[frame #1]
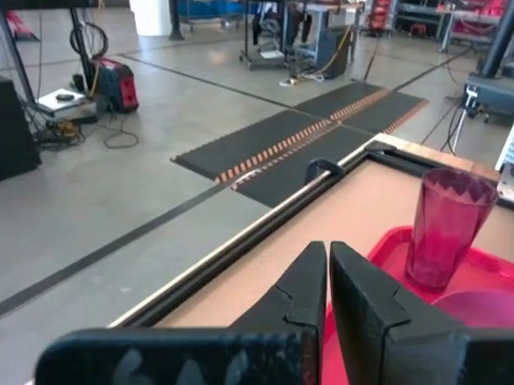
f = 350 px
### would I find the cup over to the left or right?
Right.

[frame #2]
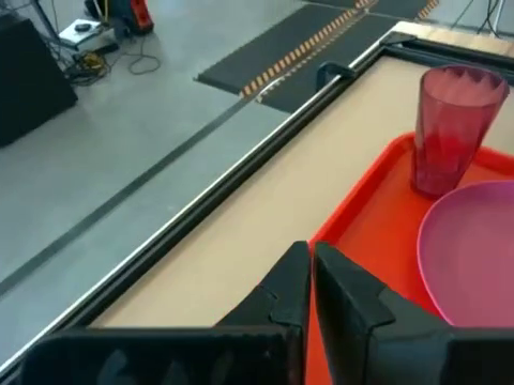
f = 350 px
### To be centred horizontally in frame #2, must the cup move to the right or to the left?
Left.

